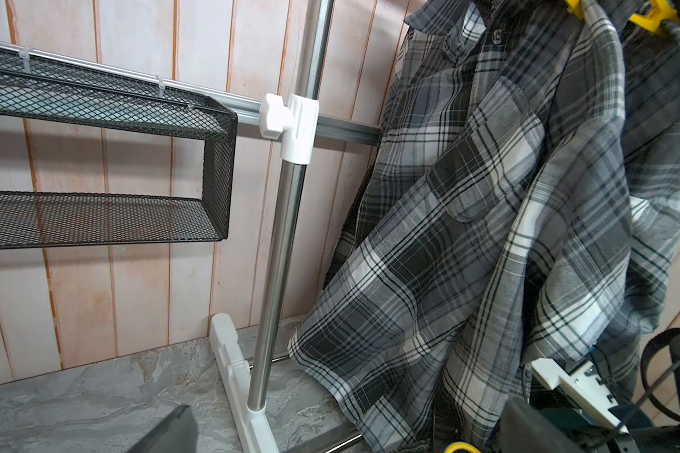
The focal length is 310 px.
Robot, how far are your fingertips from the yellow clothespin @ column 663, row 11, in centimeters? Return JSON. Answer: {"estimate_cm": 37.7}
